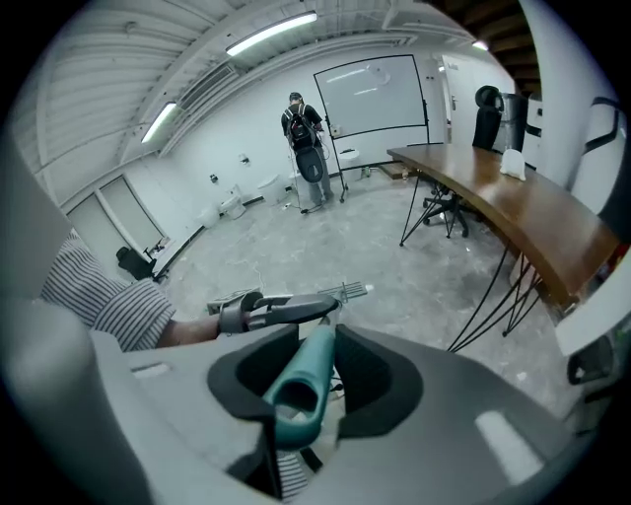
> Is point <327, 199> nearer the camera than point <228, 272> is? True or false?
false
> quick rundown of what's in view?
A gripper holding a teal handled object, an arm in a striped sleeve, a person with a backpack, a whiteboard, a wooden table and some office chairs.
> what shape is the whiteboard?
Rectangular, with a thin dark frame
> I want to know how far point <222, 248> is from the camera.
7.5 feet
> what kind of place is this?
An indoor office-like room with white walls, a white ceiling and a grey marbled floor.
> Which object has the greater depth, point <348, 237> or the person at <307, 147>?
the person at <307, 147>
